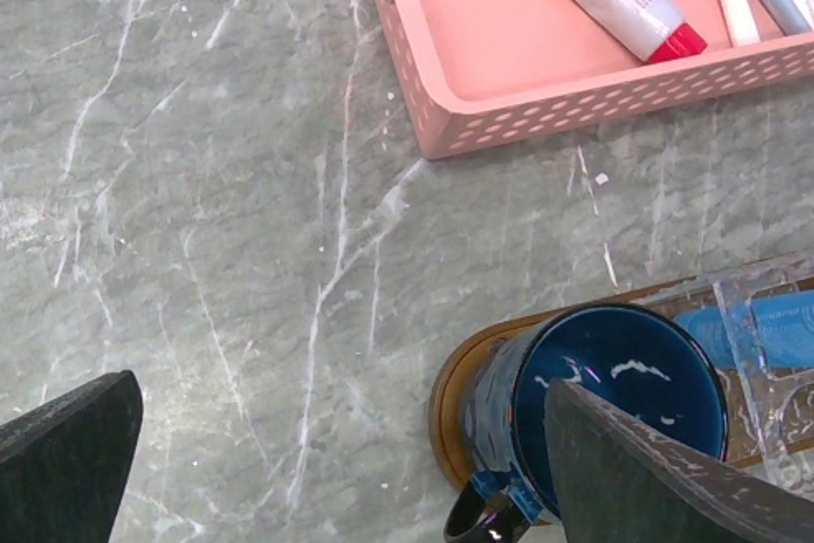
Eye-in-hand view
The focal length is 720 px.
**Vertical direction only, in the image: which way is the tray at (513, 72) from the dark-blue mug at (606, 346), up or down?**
Up.

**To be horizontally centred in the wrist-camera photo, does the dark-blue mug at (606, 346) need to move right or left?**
Left.

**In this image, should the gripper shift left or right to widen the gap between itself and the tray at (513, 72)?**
Left.

